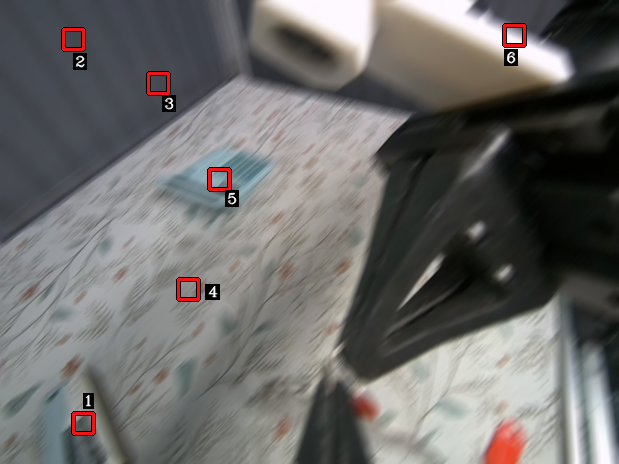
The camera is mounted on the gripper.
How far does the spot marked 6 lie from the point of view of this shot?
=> The spot marked 6 lies at roughly 75 mm from the camera.
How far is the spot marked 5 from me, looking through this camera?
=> The image puts the spot marked 5 at a depth of 456 mm.
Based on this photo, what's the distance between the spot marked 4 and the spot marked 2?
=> In the real scene, the spot marked 4 and the spot marked 2 are separated by 420 mm, point to point.
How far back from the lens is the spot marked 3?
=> The camera is separated from the spot marked 3 by 611 mm.
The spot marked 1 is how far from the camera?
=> The spot marked 1 lies at roughly 265 mm from the camera.
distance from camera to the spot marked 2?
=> In camera coordinates, the spot marked 2 has a depth of 474 mm.
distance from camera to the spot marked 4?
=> In this image, the depth of the spot marked 4 is roughly 370 mm.
